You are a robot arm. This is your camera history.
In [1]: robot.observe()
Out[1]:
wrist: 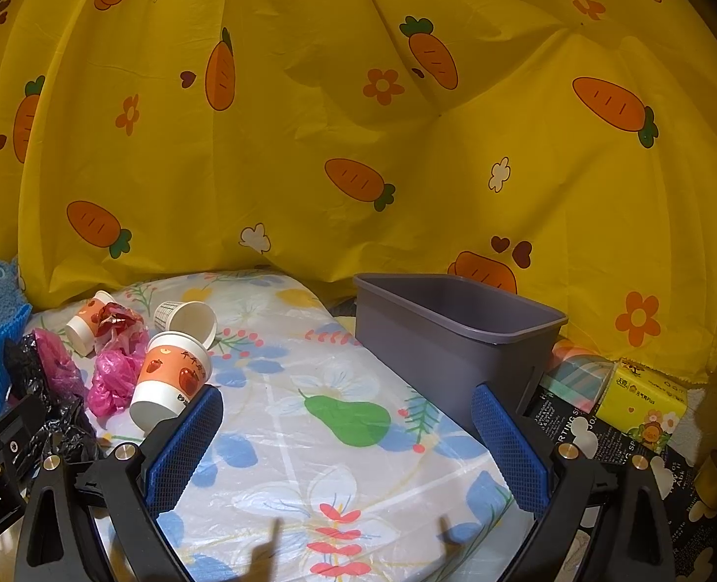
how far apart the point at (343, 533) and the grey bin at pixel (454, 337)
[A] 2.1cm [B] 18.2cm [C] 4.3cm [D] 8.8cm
[B] 18.2cm

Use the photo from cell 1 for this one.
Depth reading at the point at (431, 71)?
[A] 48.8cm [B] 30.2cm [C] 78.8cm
[A] 48.8cm

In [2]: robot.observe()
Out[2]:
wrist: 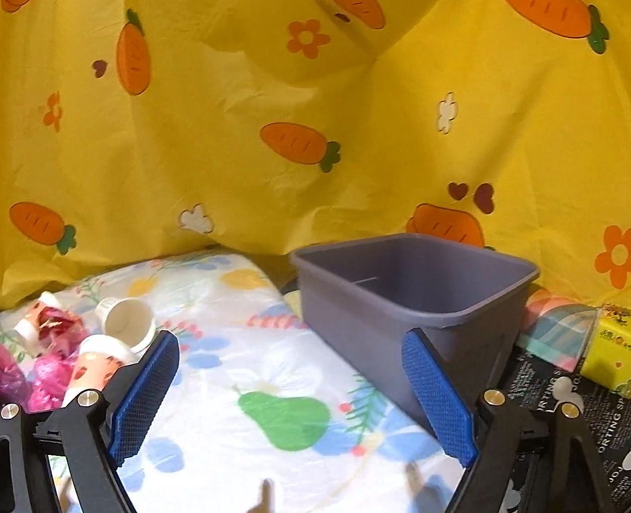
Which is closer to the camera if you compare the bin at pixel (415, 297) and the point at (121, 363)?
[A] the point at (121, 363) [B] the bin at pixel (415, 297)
[A] the point at (121, 363)

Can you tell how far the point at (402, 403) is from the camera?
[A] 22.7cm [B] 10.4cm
[A] 22.7cm

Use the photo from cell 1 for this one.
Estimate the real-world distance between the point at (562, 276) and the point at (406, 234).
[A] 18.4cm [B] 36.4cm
[B] 36.4cm

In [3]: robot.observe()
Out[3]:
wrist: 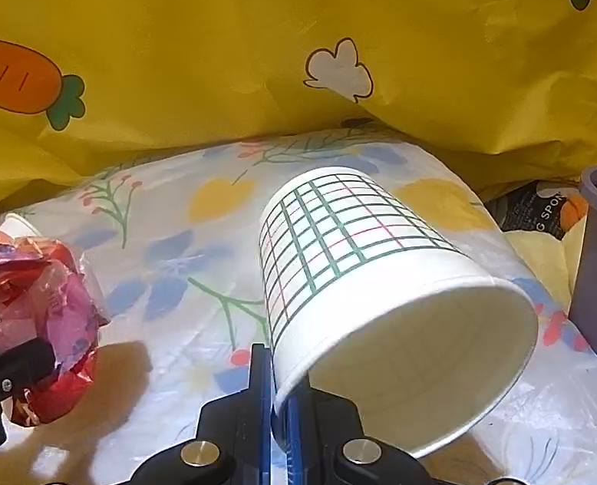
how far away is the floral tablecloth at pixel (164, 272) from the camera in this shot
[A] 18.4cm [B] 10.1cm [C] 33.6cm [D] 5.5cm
[C] 33.6cm

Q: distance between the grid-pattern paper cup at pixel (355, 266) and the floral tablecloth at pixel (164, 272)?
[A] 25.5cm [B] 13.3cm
[A] 25.5cm

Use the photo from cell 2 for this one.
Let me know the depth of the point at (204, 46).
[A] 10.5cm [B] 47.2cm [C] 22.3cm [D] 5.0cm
[B] 47.2cm

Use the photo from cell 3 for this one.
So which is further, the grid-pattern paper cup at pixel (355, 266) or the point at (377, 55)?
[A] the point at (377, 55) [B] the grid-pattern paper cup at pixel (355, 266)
[A] the point at (377, 55)

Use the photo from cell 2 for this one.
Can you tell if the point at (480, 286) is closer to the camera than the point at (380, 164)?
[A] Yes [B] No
[A] Yes

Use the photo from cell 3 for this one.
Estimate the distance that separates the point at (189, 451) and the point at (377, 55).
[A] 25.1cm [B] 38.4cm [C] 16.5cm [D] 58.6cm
[B] 38.4cm

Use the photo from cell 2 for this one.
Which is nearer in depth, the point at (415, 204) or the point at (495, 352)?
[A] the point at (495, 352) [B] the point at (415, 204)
[A] the point at (495, 352)

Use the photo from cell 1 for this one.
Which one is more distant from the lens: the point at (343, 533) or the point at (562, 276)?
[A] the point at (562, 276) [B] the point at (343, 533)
[A] the point at (562, 276)

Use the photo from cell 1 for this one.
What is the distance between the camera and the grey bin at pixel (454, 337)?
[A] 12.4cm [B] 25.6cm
[B] 25.6cm

